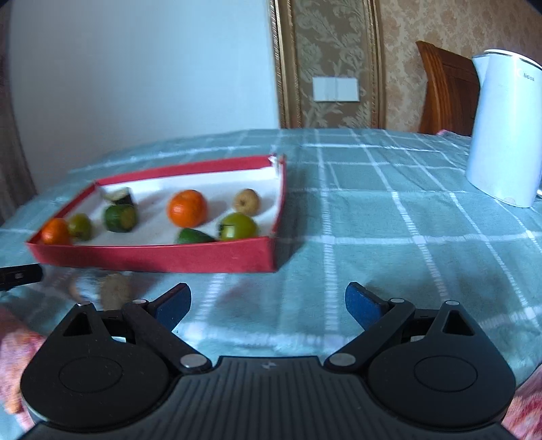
(1) How far away does the red box at [152, 259] sit from the point where this was shot (centimetres)? Tell me briefly. Write "none" for anything that's not in the picture.
Solution: About 19.1 cm from the camera.
(2) What's the depth to the point at [347, 99] (centimetres)? Tell me briefly.
Solution: The depth is 80.6 cm.
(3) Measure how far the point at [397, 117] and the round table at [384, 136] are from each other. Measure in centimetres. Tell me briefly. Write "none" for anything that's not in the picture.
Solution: none
(4) Depth estimate for the point at [178, 139], please. Measure in centimetres. Tell me briefly.
Solution: The camera is 67.5 cm from the point at [178, 139].
